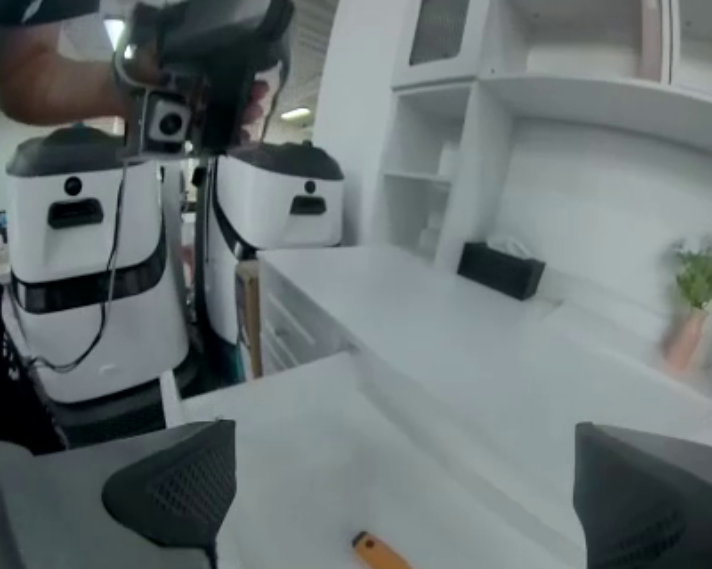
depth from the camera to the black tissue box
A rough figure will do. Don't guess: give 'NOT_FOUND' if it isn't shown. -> 62 cm
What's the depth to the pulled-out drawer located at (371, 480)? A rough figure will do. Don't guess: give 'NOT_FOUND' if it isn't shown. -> 28 cm
